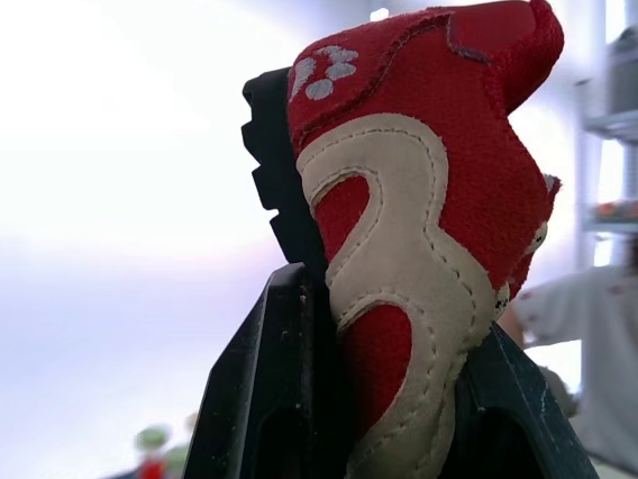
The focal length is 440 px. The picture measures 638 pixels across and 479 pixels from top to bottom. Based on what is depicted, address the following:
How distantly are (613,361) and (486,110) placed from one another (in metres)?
1.023

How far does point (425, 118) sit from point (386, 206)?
0.017 meters

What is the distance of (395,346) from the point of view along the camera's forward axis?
0.203 feet

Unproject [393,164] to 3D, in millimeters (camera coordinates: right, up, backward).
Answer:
(12, 12, -69)

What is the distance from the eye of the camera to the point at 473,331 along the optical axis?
6.1cm

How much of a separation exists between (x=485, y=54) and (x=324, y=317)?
52 mm

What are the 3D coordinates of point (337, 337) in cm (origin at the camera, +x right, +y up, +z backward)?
(0.3, -1.5, -7.0)

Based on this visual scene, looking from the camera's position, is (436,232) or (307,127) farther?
(307,127)

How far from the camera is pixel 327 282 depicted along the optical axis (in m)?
0.074

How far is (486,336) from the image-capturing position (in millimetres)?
65

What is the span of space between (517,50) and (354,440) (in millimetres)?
69

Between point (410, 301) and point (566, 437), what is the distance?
25 mm

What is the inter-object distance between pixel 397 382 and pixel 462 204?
0.086ft

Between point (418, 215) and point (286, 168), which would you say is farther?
point (286, 168)

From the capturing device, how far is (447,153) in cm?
6.5

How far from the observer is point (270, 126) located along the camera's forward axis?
0.106 m

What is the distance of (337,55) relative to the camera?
0.091 metres

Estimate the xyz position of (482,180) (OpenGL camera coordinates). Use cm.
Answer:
(2.3, 0.8, -6.2)

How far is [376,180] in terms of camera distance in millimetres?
71

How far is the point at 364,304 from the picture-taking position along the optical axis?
0.066 metres
